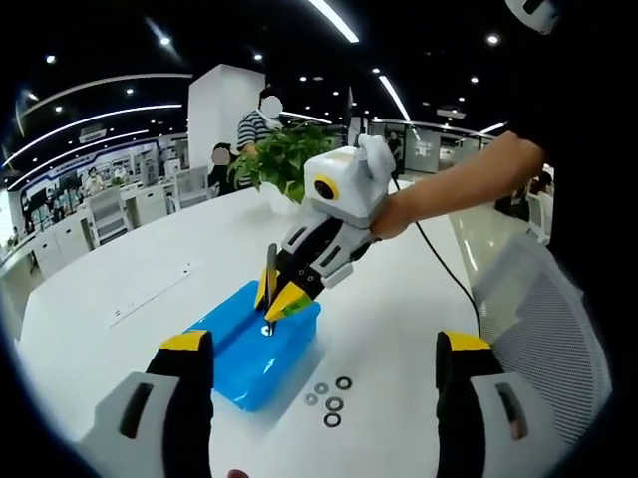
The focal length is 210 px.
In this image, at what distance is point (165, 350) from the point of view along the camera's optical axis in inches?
2.59

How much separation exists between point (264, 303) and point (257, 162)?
588mm

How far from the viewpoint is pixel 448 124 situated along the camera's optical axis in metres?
4.703

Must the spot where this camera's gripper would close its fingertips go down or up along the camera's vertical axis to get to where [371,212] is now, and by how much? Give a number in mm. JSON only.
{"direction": "up", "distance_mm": 83}

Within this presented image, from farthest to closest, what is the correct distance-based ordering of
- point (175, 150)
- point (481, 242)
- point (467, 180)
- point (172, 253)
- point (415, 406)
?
point (175, 150)
point (481, 242)
point (172, 253)
point (467, 180)
point (415, 406)

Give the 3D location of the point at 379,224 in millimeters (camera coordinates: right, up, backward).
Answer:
(60, 16, -220)

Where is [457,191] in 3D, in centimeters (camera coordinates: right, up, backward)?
(16.2, 5.8, -21.4)

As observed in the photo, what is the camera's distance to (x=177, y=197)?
200.5cm

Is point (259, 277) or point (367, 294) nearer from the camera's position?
point (367, 294)

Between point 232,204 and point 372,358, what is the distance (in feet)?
3.025

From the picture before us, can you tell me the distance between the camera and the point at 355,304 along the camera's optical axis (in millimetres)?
342

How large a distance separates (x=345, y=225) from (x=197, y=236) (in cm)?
57.5

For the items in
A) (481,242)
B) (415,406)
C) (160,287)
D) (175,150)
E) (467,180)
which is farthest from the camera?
(175,150)

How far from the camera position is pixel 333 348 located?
10.18 inches

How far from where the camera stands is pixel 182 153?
3.943 metres

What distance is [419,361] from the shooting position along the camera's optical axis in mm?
225

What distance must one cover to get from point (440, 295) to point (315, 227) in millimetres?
287

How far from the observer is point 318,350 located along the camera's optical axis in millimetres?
255

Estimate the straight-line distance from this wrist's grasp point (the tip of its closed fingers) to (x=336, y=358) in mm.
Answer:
159

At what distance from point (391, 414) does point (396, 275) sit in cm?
29.2

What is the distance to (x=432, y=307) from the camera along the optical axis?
12.64 inches

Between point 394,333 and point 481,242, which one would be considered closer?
point 394,333

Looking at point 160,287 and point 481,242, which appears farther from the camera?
point 481,242

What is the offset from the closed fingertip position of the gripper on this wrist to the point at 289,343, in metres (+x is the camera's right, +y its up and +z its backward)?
(-0.041, -0.056, -0.097)

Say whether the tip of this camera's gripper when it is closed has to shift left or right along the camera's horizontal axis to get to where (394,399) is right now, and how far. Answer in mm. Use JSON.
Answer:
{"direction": "right", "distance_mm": 77}

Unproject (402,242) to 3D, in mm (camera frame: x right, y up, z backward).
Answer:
(220, -7, -559)

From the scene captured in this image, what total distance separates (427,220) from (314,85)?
14.998 ft
